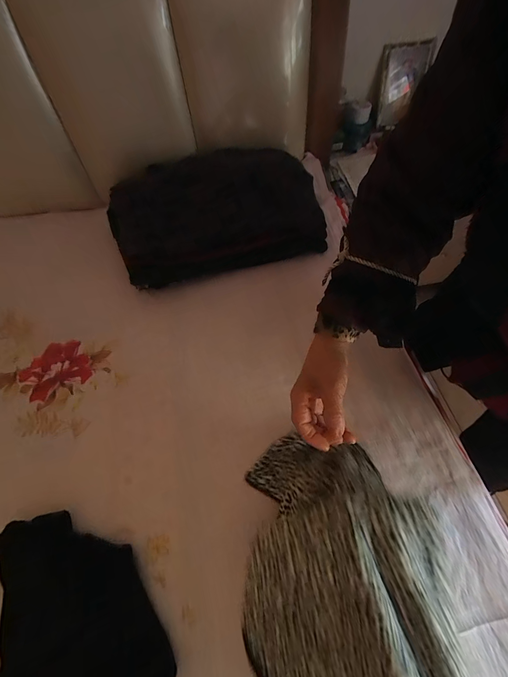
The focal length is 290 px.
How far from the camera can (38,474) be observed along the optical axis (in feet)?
1.612

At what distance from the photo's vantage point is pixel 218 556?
41.7cm

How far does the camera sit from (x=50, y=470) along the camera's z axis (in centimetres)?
49.3

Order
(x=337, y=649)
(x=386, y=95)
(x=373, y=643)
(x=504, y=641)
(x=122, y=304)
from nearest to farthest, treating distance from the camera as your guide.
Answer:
(x=373, y=643), (x=337, y=649), (x=504, y=641), (x=122, y=304), (x=386, y=95)

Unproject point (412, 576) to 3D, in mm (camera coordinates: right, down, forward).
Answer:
(137, 206, 251)

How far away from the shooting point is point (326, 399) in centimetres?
30.9

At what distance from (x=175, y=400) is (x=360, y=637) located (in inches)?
15.34

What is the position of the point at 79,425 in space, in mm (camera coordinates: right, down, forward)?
(-316, 158, 525)

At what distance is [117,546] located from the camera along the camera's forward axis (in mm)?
425

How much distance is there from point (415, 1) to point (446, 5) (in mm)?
105

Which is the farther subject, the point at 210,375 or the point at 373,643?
the point at 210,375

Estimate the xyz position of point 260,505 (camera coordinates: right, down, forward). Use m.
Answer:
(0.010, 0.258, 0.449)

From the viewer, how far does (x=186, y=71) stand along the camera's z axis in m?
0.766

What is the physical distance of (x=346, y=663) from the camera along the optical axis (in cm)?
25.3

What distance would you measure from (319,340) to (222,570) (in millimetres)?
353

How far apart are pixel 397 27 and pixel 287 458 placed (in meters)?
1.126

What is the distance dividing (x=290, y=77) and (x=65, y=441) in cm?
98.7

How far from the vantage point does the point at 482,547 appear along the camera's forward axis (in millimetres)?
419

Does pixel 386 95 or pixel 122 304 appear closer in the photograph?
pixel 122 304

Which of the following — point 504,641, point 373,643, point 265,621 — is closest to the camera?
point 373,643

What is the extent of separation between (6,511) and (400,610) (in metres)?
0.564

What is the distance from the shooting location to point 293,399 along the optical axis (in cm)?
32.2
